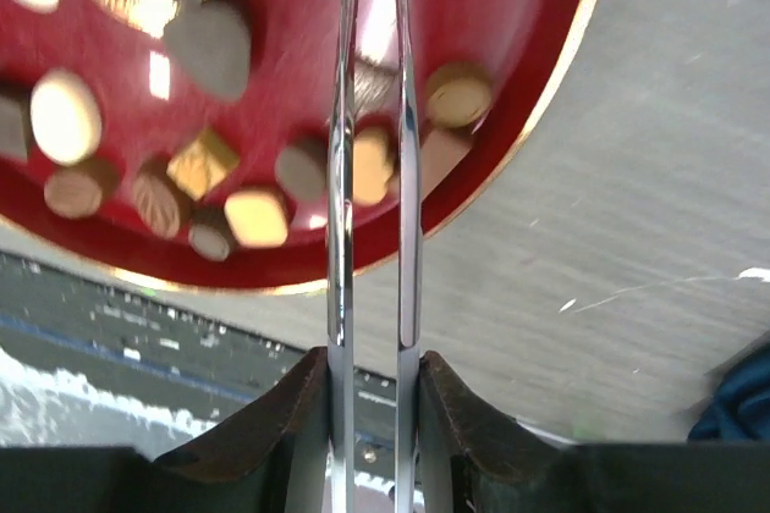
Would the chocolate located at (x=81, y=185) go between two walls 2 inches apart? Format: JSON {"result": true}
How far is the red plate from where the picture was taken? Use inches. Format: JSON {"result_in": 7}
